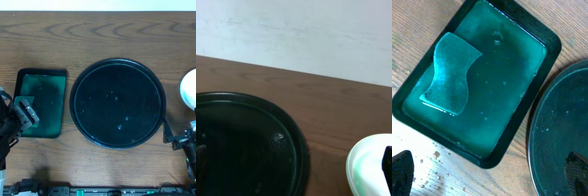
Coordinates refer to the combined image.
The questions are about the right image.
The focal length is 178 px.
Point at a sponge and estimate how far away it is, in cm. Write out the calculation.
Pixel: (450, 73)
Edge pixels: (439, 110), (462, 39)
Apparent size = √((462 - 439)² + (110 - 39)²) = 75 px
Actual size ≈ 11.7 cm
Distance from the camera = focal length × actual size / apparent size = 178 × 11.7 / 75 = 27.8 cm
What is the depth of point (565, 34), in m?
0.375
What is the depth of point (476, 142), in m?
0.309
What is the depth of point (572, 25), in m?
0.381
